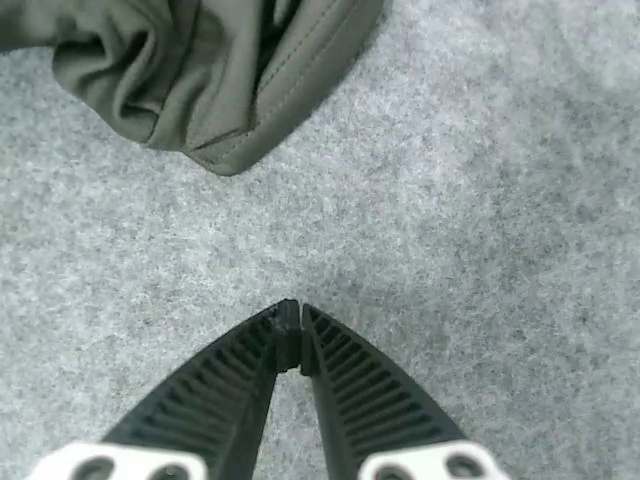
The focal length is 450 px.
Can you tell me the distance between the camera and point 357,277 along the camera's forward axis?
0.139 m

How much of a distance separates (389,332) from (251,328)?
0.044m

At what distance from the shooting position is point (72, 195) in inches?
5.61

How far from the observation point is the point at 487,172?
142 millimetres

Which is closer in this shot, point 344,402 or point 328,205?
point 344,402

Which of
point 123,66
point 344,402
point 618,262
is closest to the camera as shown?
point 344,402

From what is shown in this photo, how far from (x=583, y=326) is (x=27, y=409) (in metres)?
0.170

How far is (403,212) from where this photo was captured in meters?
0.141

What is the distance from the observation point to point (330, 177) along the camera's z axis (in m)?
0.143

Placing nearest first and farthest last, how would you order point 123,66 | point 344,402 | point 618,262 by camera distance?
point 344,402 → point 123,66 → point 618,262

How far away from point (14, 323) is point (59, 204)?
0.039m

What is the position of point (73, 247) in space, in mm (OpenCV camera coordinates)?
(-80, 2, 141)

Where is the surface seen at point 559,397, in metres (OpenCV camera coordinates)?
(0.069, 0.047, 0.135)

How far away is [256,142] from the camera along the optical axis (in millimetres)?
134

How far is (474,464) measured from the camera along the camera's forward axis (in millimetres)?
74

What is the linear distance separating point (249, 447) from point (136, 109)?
0.299ft

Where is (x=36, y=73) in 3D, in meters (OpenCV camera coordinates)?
(-0.096, -0.054, 0.147)

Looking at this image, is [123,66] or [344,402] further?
[123,66]

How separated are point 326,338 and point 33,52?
0.134m

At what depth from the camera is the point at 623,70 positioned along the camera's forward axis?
0.145m

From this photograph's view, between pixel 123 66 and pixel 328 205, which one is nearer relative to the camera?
pixel 123 66

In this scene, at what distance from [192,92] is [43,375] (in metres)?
0.096

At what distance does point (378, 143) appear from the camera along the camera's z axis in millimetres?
144
